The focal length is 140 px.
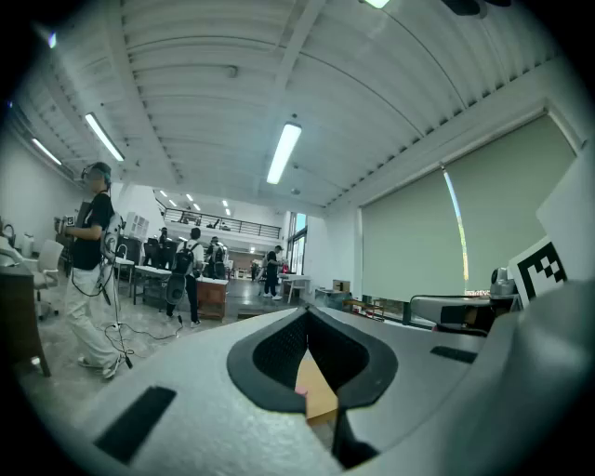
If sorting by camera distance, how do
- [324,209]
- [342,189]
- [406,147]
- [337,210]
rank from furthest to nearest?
1. [324,209]
2. [337,210]
3. [342,189]
4. [406,147]

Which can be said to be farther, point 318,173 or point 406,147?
point 318,173

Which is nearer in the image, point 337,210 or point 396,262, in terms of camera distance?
point 396,262

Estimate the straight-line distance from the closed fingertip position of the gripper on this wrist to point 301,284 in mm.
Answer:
3616

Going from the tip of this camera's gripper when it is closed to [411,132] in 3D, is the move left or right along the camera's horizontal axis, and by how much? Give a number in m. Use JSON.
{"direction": "right", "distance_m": 1.410}

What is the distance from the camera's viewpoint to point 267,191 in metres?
3.064

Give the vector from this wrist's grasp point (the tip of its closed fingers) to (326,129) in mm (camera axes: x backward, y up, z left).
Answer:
(-1402, 1429, -301)

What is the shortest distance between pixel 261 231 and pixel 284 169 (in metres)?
2.955

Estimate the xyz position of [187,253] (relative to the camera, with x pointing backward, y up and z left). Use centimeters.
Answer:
(-183.1, -24.0, 179.3)

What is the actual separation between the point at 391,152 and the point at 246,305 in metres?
3.908

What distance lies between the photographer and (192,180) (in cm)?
251.6

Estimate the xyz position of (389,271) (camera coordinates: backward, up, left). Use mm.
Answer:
(-2031, -549, -1398)

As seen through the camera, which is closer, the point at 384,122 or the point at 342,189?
the point at 384,122

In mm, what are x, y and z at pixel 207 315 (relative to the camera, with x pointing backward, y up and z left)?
(-2122, -1441, 1750)

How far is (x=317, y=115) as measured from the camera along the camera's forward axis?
52.27 inches

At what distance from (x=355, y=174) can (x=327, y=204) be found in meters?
1.234

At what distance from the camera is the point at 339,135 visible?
1.573 metres

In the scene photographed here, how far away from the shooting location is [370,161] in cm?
194.8

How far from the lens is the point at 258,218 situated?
492.6 centimetres

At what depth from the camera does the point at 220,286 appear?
2.270 meters

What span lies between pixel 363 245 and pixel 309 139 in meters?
2.072

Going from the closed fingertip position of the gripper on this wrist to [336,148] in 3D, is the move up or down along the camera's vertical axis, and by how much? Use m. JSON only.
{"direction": "up", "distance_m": 1.345}

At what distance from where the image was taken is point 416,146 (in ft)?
4.691

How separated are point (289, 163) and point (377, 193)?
1.593 metres

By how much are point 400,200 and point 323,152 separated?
144.8 centimetres

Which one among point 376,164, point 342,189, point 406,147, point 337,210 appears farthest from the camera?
point 337,210

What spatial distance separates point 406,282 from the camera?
1.726 m
